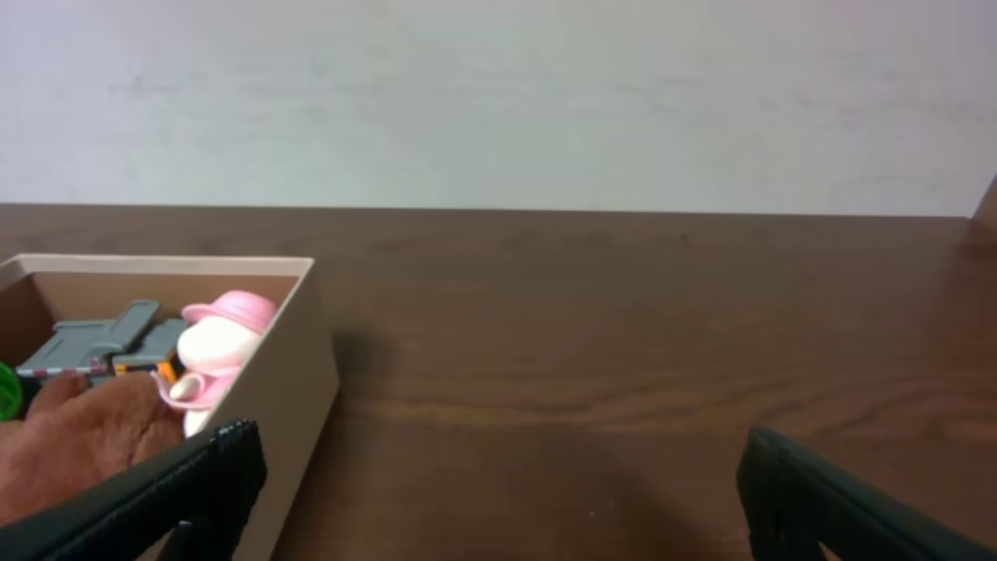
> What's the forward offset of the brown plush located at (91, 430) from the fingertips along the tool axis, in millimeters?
101 mm
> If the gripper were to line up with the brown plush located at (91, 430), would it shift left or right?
left
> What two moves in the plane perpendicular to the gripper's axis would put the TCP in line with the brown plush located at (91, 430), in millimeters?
180 mm to the left; 83 mm down
